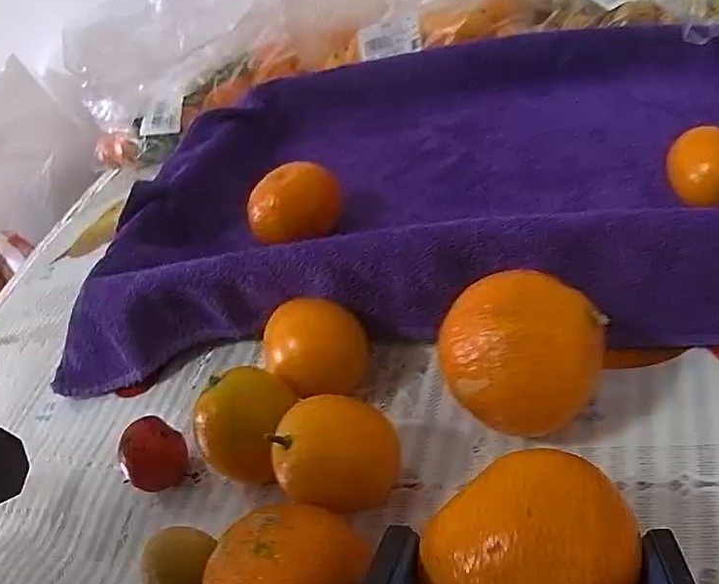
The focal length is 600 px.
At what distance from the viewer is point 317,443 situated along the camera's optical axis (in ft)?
0.466

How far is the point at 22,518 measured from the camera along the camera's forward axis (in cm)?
21.4

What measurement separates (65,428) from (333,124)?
0.233 meters

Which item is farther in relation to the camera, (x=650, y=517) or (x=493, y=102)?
(x=493, y=102)

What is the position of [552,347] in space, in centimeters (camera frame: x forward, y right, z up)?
(13.4, 4.5, -1.3)

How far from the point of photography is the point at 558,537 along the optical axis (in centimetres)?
8.5

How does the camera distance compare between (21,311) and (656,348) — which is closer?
(656,348)

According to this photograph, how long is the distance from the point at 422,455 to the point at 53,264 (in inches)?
14.24

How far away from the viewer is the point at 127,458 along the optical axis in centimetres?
18.4

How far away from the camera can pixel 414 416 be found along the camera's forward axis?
6.95 inches

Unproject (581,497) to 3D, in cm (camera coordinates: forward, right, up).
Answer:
(9.1, 3.6, -3.4)

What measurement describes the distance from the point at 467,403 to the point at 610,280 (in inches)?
2.19

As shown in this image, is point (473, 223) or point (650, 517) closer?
point (650, 517)

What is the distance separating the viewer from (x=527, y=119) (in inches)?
11.84

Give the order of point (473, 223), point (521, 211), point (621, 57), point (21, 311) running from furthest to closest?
1. point (21, 311)
2. point (621, 57)
3. point (521, 211)
4. point (473, 223)

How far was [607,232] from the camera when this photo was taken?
15.6cm

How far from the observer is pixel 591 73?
30.7cm

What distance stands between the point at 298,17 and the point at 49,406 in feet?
0.955

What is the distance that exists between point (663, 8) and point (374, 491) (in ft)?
1.007

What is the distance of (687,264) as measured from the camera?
14.7 cm

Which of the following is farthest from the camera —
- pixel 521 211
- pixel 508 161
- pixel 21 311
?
pixel 21 311

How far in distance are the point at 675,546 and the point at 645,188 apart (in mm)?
169

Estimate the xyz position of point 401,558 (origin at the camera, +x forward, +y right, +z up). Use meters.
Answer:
(0.097, 0.006, -0.046)
